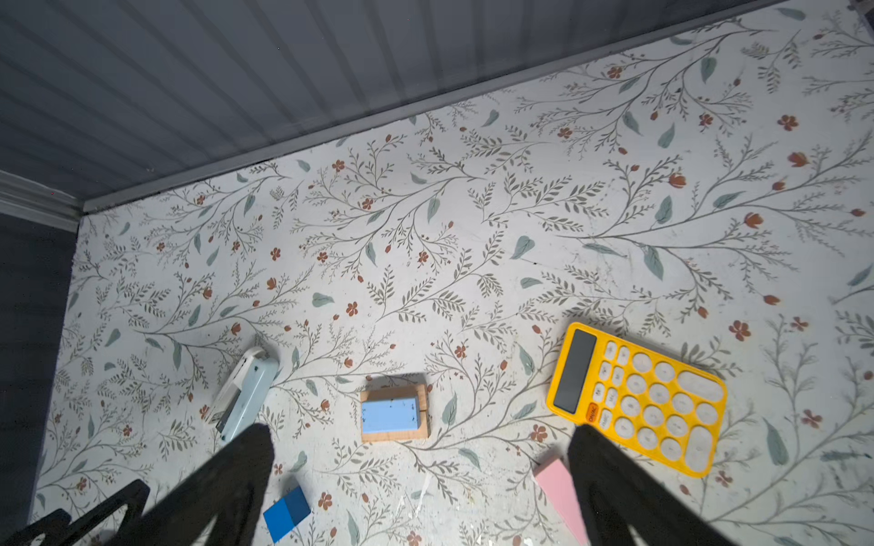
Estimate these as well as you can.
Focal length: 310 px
**Question:** In a Ken Burns effect going from the yellow calculator to the light blue block at pixel (387, 416), does the view drift left or right?
**Answer:** Left

**Question:** In a photo editor, should I drag the yellow calculator left or right to bring it horizontally closer to the pale blue-white stapler?
**Answer:** Left

**Question:** If this photo were mirrored horizontally, which would appear on the left, the light blue block at pixel (387, 416) or the pale blue-white stapler?
**Answer:** The light blue block

